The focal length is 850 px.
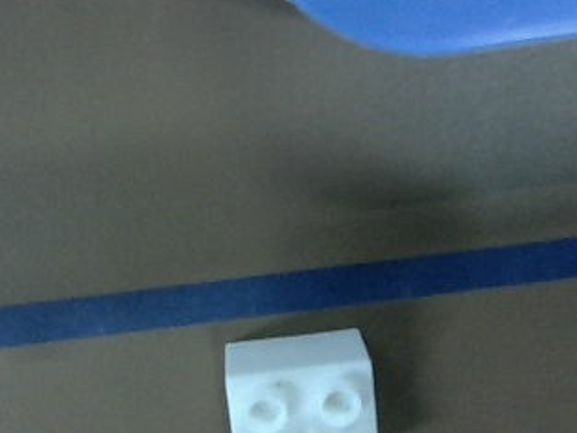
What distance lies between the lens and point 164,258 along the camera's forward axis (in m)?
0.199

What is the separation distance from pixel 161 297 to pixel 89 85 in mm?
52

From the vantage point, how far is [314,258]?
20.1 cm

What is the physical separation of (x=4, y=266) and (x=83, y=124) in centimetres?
3.8

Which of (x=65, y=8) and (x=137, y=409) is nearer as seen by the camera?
(x=65, y=8)

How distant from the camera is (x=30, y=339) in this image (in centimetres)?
20.1

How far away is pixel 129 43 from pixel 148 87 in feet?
0.034

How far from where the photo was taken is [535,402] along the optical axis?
212 millimetres

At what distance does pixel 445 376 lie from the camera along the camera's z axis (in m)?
0.210

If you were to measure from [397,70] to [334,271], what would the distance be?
49 millimetres

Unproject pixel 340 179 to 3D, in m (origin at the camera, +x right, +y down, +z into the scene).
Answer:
(0.012, -0.009, 0.197)

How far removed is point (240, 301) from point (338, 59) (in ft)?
0.199

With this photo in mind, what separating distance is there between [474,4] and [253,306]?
8.7cm

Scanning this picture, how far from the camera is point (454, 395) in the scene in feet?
0.691

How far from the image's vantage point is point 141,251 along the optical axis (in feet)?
0.650

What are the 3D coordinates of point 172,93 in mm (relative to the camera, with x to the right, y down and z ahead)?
(-26, -28, 190)

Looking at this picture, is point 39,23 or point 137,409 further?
point 137,409

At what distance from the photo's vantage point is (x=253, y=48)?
0.189 meters

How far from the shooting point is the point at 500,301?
0.675 feet

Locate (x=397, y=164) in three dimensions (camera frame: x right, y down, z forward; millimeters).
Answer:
(25, -12, 197)
